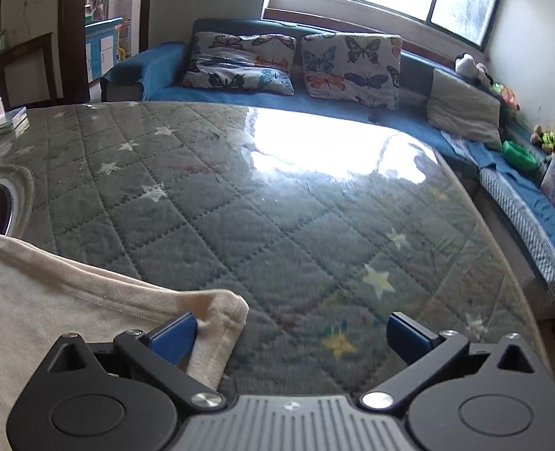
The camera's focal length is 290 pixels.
* **range to the surface at column 445, row 82:** 156 cm
* **nearest pick (the surface at column 342, row 128, the surface at column 524, row 121):** the surface at column 342, row 128
* **the surface at column 361, row 141 depth (from camera):** 38 cm
